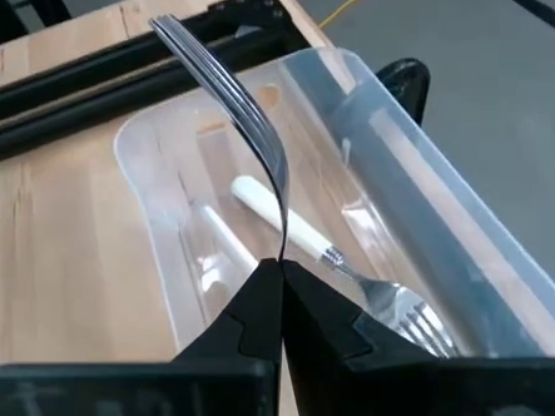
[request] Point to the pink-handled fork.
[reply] can't see any pink-handled fork
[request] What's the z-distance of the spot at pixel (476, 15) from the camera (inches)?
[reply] about 69.6 inches
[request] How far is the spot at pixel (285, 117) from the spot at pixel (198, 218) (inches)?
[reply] about 4.1 inches
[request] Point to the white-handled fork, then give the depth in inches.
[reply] (307, 242), 9.8 inches
